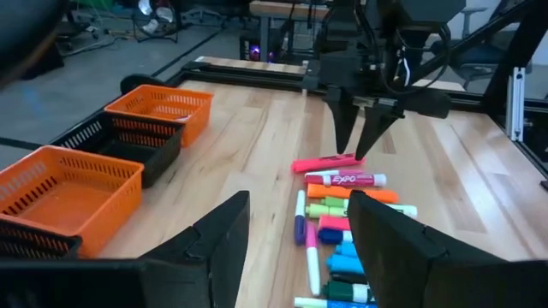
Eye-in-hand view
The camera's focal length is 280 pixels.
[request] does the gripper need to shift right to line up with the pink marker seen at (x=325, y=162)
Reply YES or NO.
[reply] YES
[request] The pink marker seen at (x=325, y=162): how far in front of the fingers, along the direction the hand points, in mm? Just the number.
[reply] 308
